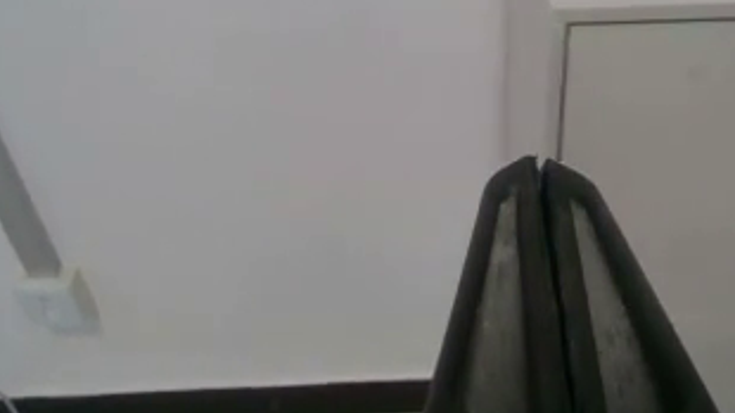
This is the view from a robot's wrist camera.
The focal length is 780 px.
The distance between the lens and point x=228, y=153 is 33.0 inches.
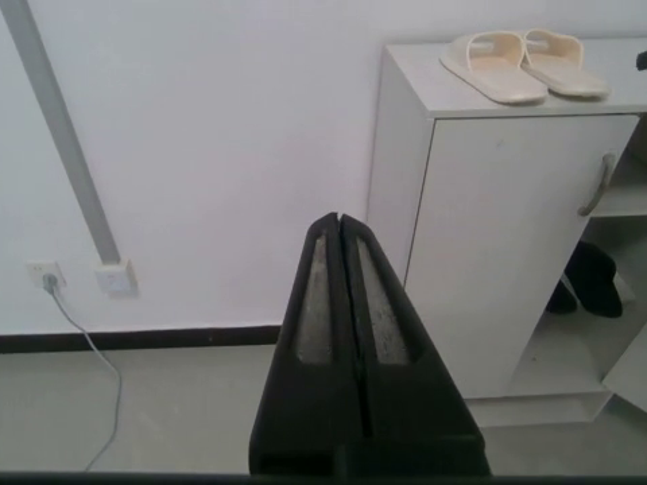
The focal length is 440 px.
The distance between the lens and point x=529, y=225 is 23.4 inches.
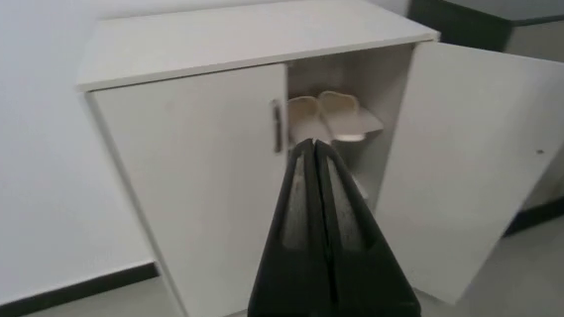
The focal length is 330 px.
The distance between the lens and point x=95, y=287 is 35.7 inches.
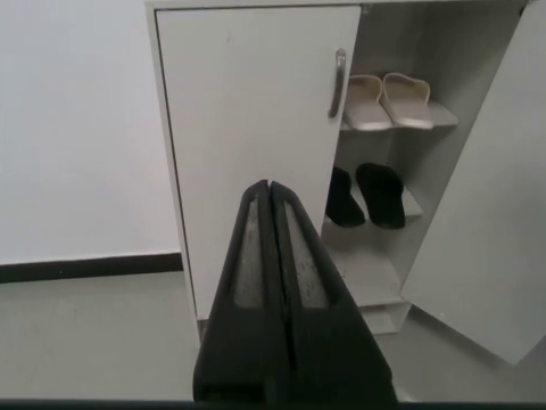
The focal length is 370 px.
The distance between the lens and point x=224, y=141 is 19.8 inches.
